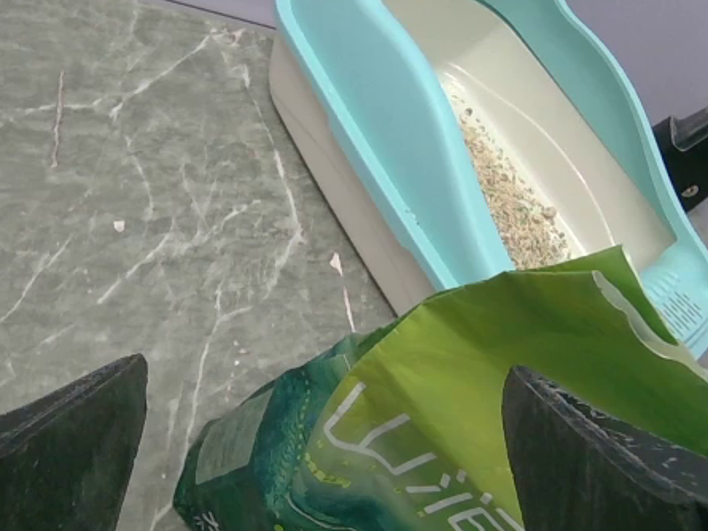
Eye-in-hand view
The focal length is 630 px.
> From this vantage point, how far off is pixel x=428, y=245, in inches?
~17.9 inches
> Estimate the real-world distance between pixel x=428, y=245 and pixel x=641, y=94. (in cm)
~60.3 centimeters
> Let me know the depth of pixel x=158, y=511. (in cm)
~36.3 centimeters
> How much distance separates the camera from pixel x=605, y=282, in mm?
~142 millimeters
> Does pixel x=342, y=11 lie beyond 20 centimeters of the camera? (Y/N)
Y
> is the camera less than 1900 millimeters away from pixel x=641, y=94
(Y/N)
Y
